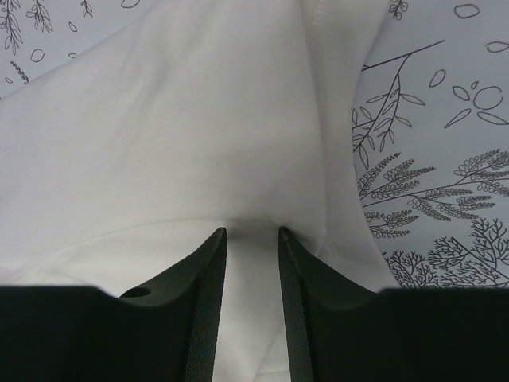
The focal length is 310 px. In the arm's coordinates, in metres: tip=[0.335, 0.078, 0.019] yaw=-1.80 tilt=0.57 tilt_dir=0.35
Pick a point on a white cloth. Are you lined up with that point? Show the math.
White cloth: at (195, 123)
Going straight down, the gripper lands at: (256, 228)
Offset right in the image ≈ -0.030 m
Offset up in the image ≈ 0.049 m
Image right, in the arm's axes = (cos(yaw), sin(yaw)) = (cos(-1.80), sin(-1.80)) = (-0.227, -0.974)
Image up, in the arm's axes = (-sin(yaw), cos(yaw)) = (0.974, -0.227)
Move = offset right × image right + offset up × image up = -0.030 × (-0.227, -0.974) + 0.049 × (0.974, -0.227) = (0.055, 0.018) m
Target = tip + move = (0.335, 0.078) + (0.055, 0.018) = (0.390, 0.096) m
Distance to move = √(0.055² + 0.018²) = 0.058 m
Lined up (within 0.02 m)? 0.058 ≥ 0.02, so no
